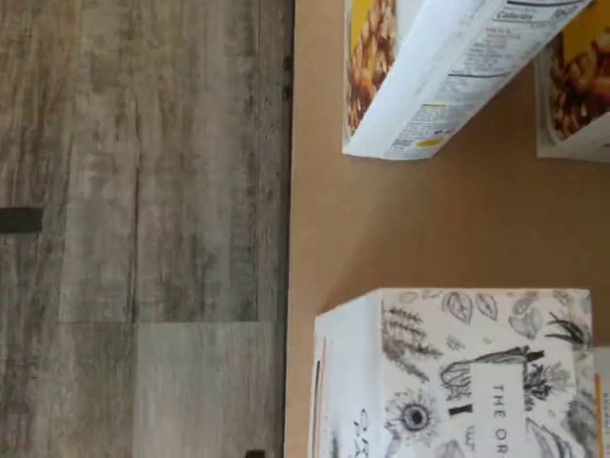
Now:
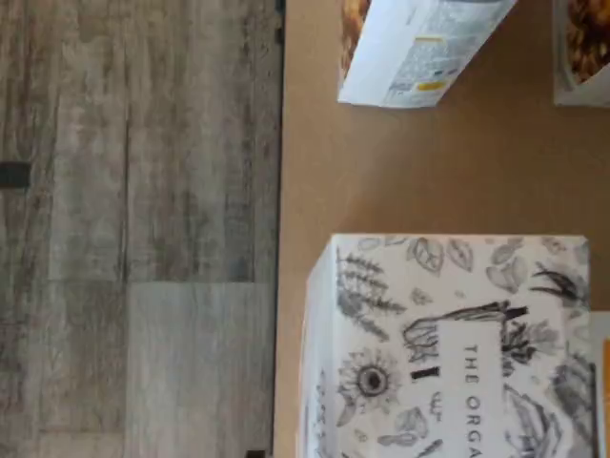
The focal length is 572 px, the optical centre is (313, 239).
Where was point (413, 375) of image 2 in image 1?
[450, 411]
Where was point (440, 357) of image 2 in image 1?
[473, 395]
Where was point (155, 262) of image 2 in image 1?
[163, 303]
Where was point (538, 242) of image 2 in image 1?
[550, 295]
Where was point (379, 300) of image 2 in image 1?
[419, 346]
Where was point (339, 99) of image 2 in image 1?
[344, 151]
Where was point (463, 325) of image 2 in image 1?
[492, 368]
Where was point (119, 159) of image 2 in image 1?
[129, 204]
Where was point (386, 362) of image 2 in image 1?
[427, 400]
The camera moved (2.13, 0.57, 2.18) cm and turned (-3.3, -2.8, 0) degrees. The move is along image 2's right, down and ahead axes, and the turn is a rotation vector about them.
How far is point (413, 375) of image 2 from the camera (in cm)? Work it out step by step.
In image 1: (450, 411)
Lens distortion: small
Without the rotation = (450, 411) rotated by (3.3, 2.8, 0) degrees = (478, 378)
Shift in x = 478 - 413 = 65 px
Pixels from centre = 478 - 313 = 165 px
Depth = (focal length · move right - pixels from centre · move ahead) / shift = (572 · 2.13 - 165 · 2.18) / 65 = (1218.36 - 359.7) / 65 = 858.66 / 65 = 13.2 cm
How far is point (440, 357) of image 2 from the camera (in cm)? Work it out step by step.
In image 1: (473, 395)
Lens distortion: small
Without the rotation = (473, 395) rotated by (3.3, 2.8, 0) degrees = (501, 362)
Shift in x = 501 - 440 = 61 px
Pixels from centre = 501 - 313 = 188 px
Depth = (focal length · move right - pixels from centre · move ahead) / shift = (572 · 2.13 - 188 · 2.18) / 61 = (1218.36 - 409.84) / 61 = 808.52 / 61 = 13.3 cm
